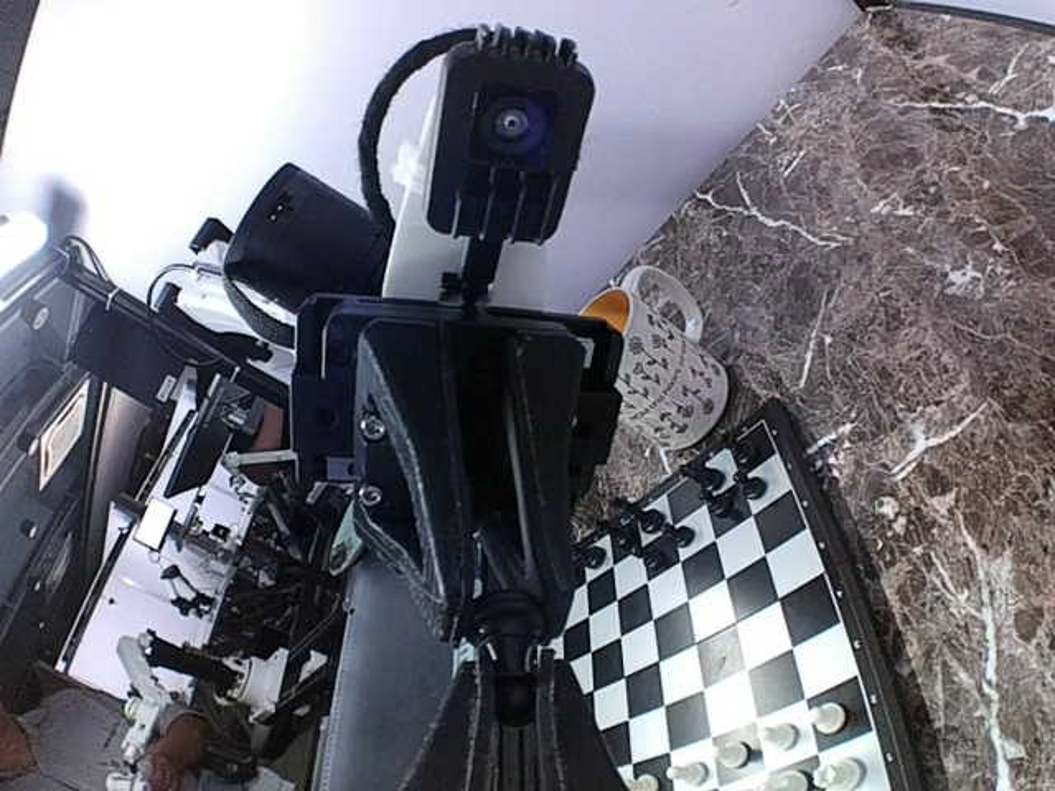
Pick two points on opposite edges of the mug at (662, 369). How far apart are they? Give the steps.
Actual size ~ 14.3 cm
Endpoints: (625, 278), (693, 444)
Size in pixels = sqrt((693 - 625)**2 + (444 - 278)**2) = 179 px
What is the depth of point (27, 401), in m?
3.393
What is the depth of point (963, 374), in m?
0.260
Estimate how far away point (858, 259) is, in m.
0.372
